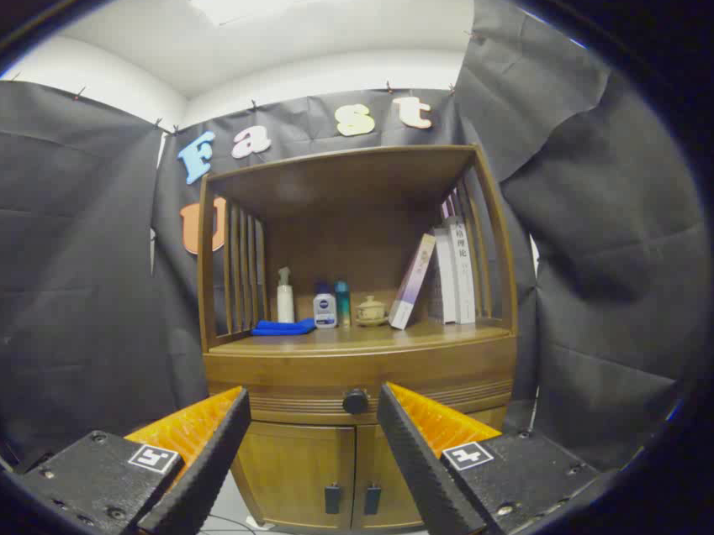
I want to know how far the short blue-capped bottle located at (x=324, y=305) is from the camera. [centimetres] Number only. Answer: 71.2
Find the distance between the small lidded pot located at (x=371, y=309) and the camera. [centimetres] Number only. Answer: 66.8
Which is nearest the camera out of the wooden cabinet located at (x=357, y=345) and the surface at (x=245, y=125)? Answer: wooden cabinet located at (x=357, y=345)
What's the straight distance from the white spray bottle located at (x=285, y=298) over to the wooden cabinet located at (x=357, y=345)? [centimetres] Number only. Answer: 34.5
the camera and the surface at (x=342, y=275) more than 40 cm apart? Answer yes or no. Answer: Yes
